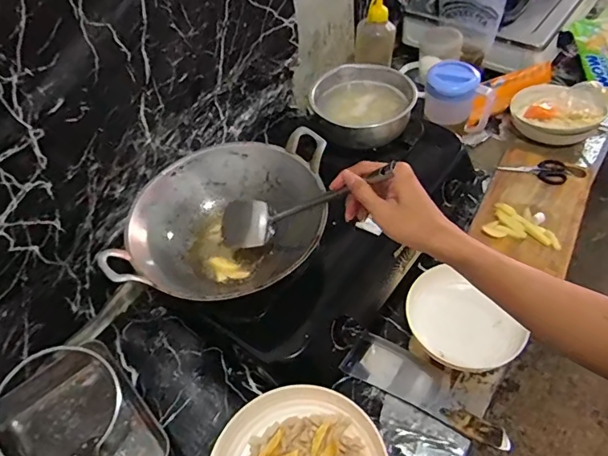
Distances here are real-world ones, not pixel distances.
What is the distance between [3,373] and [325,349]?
18.45 inches

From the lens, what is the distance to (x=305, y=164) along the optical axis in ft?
2.409

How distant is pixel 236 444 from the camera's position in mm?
552

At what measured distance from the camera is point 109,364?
73.6 cm

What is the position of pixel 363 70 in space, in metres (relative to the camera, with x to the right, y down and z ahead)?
(0.115, -0.304, 0.899)

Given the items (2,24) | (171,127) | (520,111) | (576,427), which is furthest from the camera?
(576,427)

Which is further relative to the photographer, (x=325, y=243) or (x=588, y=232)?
(x=588, y=232)

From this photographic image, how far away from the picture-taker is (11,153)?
0.571 metres

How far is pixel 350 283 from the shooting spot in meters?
0.782

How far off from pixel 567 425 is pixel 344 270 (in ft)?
3.285

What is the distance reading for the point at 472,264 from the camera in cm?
46.3

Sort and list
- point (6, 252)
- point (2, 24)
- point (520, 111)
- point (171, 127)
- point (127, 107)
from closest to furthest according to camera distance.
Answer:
point (2, 24), point (6, 252), point (127, 107), point (171, 127), point (520, 111)

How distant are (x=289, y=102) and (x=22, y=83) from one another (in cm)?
50.1

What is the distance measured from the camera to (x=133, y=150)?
717mm

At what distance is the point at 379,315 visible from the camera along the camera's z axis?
779mm

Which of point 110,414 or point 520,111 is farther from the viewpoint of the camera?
point 520,111

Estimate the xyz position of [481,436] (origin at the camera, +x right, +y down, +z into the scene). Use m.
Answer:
(0.247, 0.290, 0.642)

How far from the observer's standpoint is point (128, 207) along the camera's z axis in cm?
74.0

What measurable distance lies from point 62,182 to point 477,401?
0.655 m

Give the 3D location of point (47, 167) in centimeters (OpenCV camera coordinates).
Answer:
(-32.7, -7.8, 61.5)

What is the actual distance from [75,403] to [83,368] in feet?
0.169

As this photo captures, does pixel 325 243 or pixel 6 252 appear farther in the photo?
pixel 325 243

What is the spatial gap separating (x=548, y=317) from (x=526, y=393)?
110.8cm
